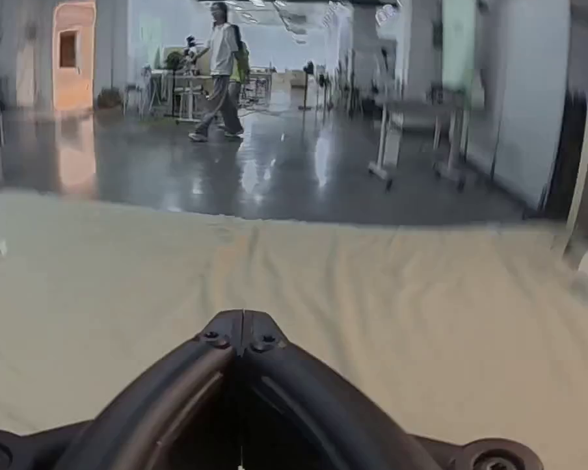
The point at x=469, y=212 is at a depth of 304 cm.
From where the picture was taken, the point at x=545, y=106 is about 246 cm away.
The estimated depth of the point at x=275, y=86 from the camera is 594 cm.
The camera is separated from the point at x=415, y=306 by 74 cm.
